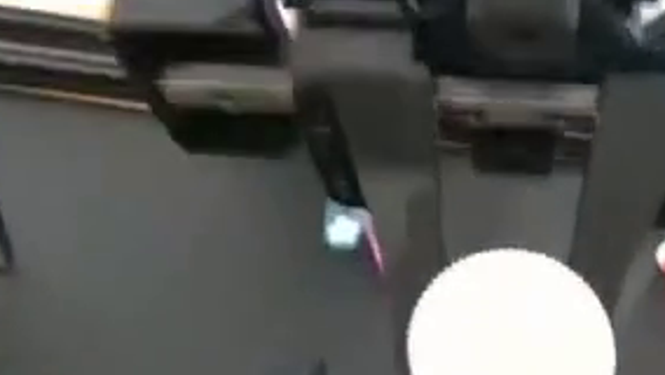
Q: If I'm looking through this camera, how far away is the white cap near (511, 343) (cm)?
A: Its depth is about 9.4 centimeters.
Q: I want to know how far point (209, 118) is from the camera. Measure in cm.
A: It's roughly 20.7 centimeters from the lens.
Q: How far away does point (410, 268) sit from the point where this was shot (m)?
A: Close to 0.157 meters.
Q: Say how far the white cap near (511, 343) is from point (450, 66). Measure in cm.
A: Best guess: 9.9 centimeters.
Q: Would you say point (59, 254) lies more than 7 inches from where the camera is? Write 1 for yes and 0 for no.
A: 1
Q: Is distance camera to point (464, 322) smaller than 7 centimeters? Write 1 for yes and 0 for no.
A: 0
